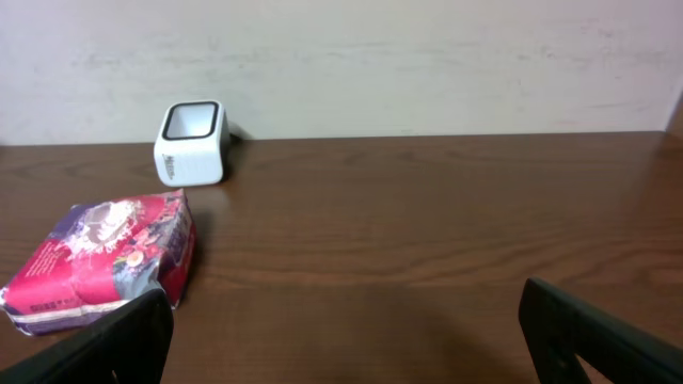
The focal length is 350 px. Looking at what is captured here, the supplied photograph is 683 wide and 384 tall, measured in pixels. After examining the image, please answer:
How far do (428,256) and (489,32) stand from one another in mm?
374

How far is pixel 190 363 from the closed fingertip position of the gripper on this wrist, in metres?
0.219

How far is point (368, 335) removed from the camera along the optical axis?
0.892 feet

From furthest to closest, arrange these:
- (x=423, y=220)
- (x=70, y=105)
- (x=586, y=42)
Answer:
1. (x=70, y=105)
2. (x=586, y=42)
3. (x=423, y=220)

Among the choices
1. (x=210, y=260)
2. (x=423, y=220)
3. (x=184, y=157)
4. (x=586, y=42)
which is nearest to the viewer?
(x=210, y=260)

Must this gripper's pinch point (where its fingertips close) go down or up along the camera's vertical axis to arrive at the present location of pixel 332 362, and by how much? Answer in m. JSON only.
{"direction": "down", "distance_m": 0.092}

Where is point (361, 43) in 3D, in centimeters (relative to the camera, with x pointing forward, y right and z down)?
(52.8, 3.5, -22.5)

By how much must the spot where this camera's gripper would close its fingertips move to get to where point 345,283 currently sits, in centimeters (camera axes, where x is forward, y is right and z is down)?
(22.5, 0.7, 5.1)

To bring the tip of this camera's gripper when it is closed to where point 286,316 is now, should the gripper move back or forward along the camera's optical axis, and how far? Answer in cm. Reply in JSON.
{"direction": "forward", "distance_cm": 19.6}

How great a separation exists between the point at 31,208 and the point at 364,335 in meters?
0.466

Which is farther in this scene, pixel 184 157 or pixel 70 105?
pixel 70 105

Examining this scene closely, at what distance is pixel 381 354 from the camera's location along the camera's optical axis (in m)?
0.257

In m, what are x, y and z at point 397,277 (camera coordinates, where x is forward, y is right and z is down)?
(0.323, 0.055, 0.081)

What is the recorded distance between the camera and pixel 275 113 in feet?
1.931

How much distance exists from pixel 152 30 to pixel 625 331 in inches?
24.95

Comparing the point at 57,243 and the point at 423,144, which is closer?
the point at 57,243

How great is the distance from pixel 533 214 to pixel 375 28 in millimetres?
342

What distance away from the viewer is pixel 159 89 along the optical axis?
572 millimetres

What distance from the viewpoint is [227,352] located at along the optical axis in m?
0.264

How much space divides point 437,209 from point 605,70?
0.392 meters

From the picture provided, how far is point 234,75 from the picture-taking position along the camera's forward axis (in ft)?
1.828

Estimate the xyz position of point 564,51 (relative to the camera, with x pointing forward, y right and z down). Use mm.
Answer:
(527, 347, -214)

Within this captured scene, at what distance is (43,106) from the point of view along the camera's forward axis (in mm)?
592

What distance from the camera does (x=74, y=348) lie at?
65mm

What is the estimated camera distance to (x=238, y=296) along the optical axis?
311 millimetres

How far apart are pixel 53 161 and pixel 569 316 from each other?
2.362 feet

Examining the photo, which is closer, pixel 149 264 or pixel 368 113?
pixel 149 264
